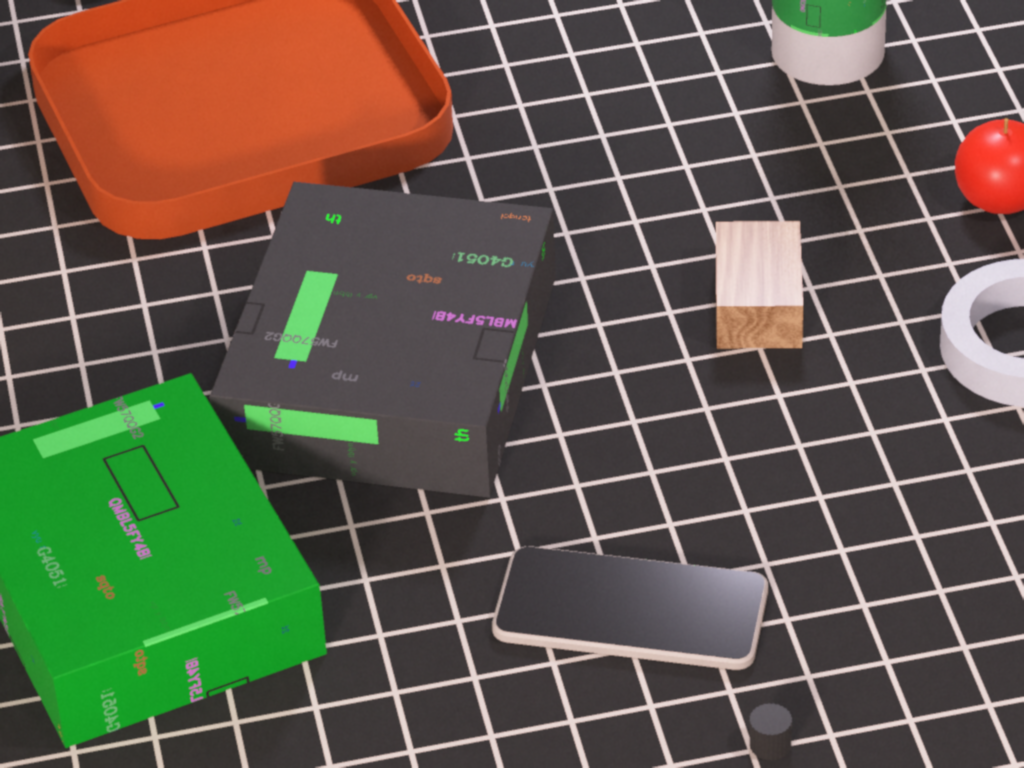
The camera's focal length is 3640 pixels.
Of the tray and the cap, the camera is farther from the tray.
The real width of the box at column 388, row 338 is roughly 0.6 feet.
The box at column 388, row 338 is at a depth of 7.1 feet.
